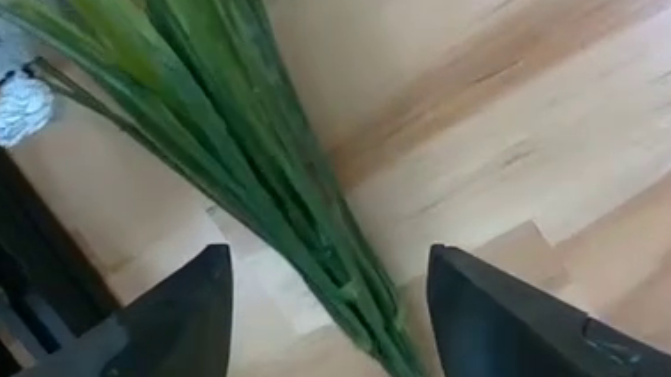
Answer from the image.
Please report the distance between the lens and point (246, 9). (in inches) A rough figure will do. Number only. 5
Do you think point (296, 289) or point (461, 112) is closer to the camera? point (461, 112)
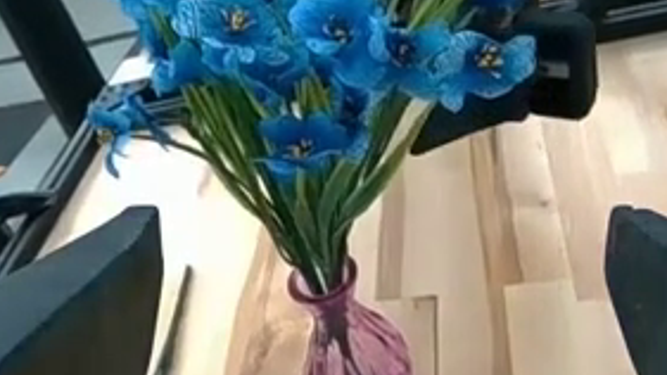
Please report the distance between the lens and point (10, 217). (in inches) A rough figure will do. Number only. 28
Do you think point (613, 119) or point (67, 122) is closer to the camera? point (613, 119)
